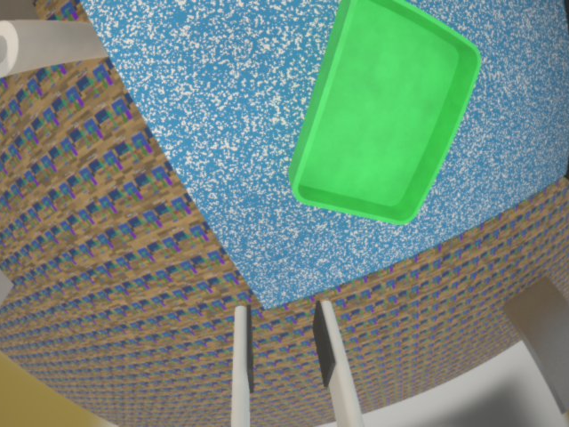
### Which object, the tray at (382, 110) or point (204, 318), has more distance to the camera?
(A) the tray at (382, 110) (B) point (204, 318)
(B) point (204, 318)

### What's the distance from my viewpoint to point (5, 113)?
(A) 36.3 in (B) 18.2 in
(A) 36.3 in

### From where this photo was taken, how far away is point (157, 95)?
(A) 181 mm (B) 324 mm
(B) 324 mm

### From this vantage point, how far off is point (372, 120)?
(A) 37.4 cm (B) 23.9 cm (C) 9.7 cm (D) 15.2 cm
(A) 37.4 cm

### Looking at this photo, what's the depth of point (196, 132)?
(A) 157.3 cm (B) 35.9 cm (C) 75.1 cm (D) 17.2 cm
(B) 35.9 cm

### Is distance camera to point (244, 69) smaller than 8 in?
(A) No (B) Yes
(A) No

